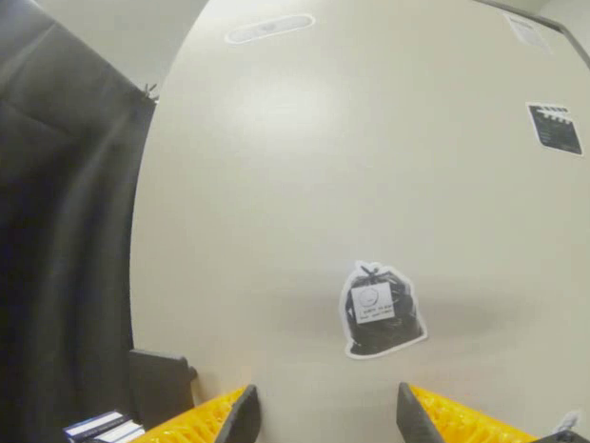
Q1. What's the camera's distance to the tall off-white cabinet door at pixel <384, 194>? Answer in millimeters. Tell me briefly.
A1. Approximately 151 millimeters.

Q2. Give me the range from the camera to point <524, 88>. Answer in millimeters. Tell me briefly.
A2. Roughly 151 millimeters from the viewpoint.

Q3. What's the depth of point <555, 100> in this frame? Answer in millimeters. Tell me briefly.
A3. 144 millimeters, roughly.

Q4. Give me the range from the camera to point <543, 155>. Answer in millimeters. Tell me briefly.
A4. Roughly 137 millimeters.

Q5. What depth would a depth sensor at the camera report for point <521, 175>? Answer in millimeters. Tell me briefly.
A5. Approximately 138 millimeters.

Q6. I'd like the distance from the camera to point <314, 291>. Answer in millimeters. Answer in a sentence.
A6. It's about 146 millimeters away.

